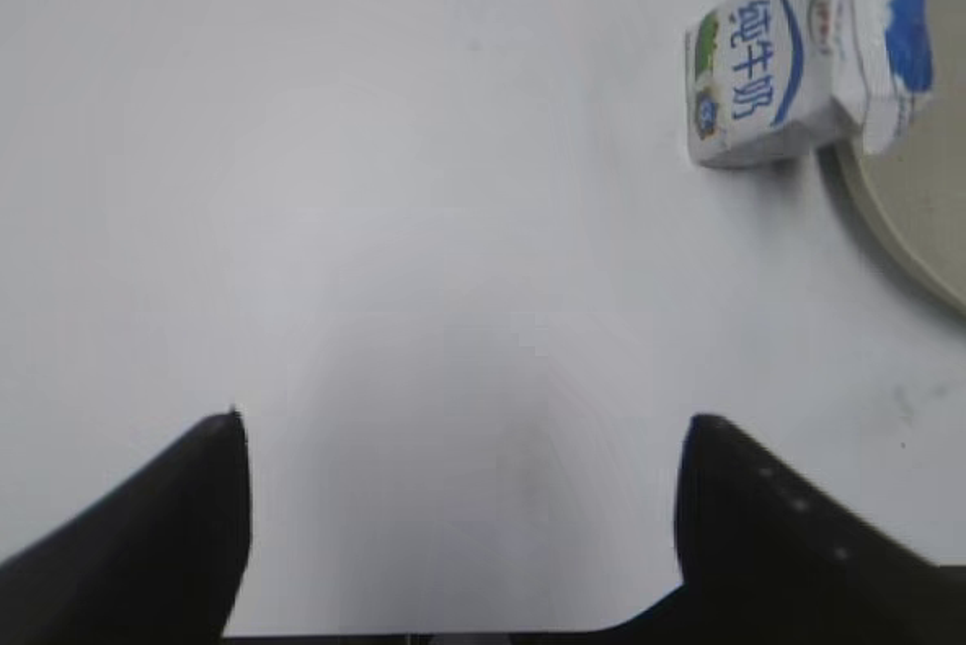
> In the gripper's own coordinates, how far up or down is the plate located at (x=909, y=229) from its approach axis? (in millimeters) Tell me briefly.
It's 38 millimetres down.
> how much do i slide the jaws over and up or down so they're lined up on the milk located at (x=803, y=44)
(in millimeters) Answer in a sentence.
Before approaching the milk located at (x=803, y=44), the arm must first move 120 millimetres right and 45 millimetres up.
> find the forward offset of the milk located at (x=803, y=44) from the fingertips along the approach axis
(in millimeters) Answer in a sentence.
The forward offset of the milk located at (x=803, y=44) from the gripper's fingertips along the approach axis is 189 millimetres.
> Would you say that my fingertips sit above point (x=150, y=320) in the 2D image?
No.
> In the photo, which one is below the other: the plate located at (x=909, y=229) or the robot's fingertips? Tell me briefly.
In the photo, the robot's fingertips are below the plate located at (x=909, y=229).
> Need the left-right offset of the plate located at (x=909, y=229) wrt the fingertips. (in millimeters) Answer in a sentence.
The sideways correction needed to align the end effector with the plate located at (x=909, y=229) is 199 millimetres right.
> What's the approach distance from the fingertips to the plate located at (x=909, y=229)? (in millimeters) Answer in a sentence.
Measured along the approach axis, the fingertips are short of the plate located at (x=909, y=229) by 239 millimetres.
